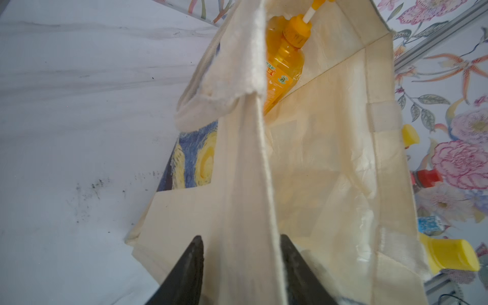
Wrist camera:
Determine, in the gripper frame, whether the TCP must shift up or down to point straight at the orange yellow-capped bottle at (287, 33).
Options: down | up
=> up
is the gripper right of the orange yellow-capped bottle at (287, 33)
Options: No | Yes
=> No
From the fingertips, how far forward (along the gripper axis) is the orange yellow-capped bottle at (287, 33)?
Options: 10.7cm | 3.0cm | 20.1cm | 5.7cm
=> 20.1cm
